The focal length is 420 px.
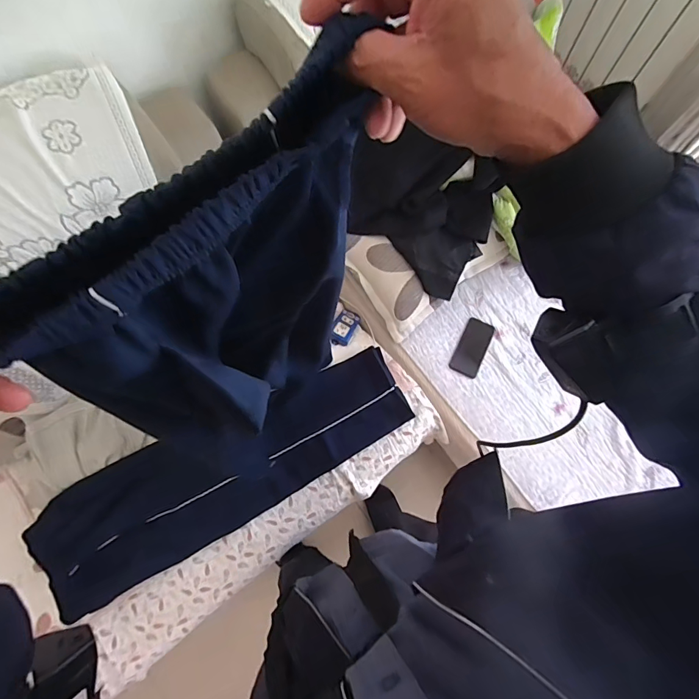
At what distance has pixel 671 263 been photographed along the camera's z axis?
215 millimetres

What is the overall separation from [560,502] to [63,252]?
1085mm

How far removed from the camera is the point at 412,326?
3.490 ft

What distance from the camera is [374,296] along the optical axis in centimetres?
106.3

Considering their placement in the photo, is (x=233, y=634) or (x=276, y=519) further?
(x=233, y=634)

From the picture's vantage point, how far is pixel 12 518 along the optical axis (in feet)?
3.214

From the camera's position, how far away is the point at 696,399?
0.234 meters

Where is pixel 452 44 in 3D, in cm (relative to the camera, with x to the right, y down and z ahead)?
(4.6, -13.6, 18.6)

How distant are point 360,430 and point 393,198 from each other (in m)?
0.567

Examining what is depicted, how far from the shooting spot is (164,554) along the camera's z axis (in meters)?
0.942

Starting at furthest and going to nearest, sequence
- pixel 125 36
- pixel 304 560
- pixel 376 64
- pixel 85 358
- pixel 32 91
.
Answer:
pixel 304 560 > pixel 125 36 > pixel 32 91 > pixel 85 358 > pixel 376 64

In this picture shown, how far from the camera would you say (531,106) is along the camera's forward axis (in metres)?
0.192

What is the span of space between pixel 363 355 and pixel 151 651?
0.807m

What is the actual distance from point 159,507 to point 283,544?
29.6cm

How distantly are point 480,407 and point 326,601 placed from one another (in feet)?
2.317

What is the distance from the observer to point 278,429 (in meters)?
0.966

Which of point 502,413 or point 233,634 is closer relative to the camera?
point 502,413

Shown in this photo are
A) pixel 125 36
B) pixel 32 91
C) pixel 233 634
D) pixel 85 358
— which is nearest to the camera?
pixel 85 358

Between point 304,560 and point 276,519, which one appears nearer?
point 276,519

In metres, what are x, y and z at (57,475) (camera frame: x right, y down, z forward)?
(-0.653, 0.281, 0.927)

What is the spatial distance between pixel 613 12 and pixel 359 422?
1526 mm

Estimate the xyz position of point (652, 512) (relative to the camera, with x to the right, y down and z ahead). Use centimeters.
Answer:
(17.3, 9.3, 23.7)

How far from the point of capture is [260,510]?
97.7cm
